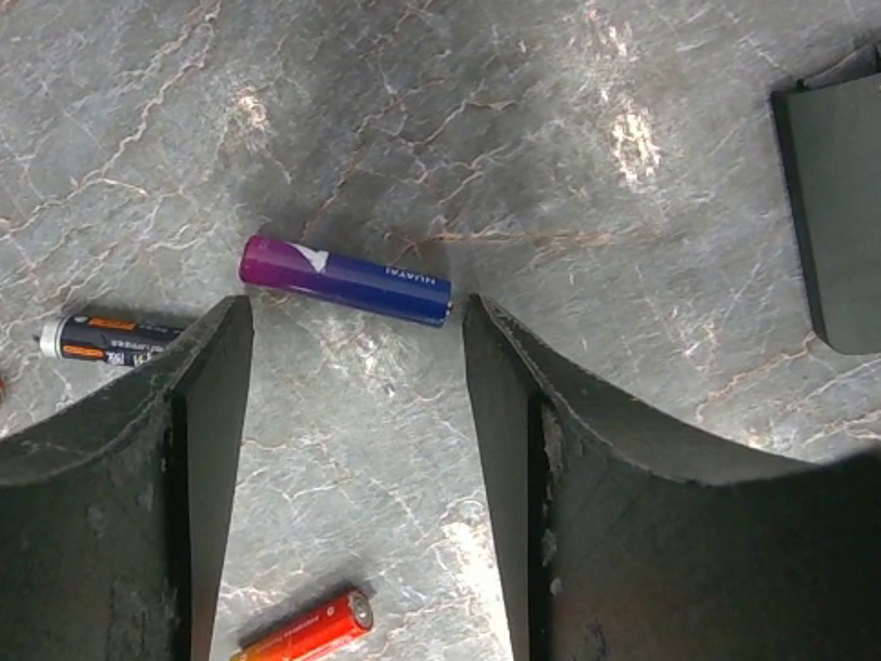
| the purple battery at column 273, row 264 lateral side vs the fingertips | left |
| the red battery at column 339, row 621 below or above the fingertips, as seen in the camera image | below |
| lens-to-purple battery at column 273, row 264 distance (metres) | 0.141 |
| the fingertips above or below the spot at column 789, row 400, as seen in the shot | above |
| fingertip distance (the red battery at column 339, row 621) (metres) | 0.083 |
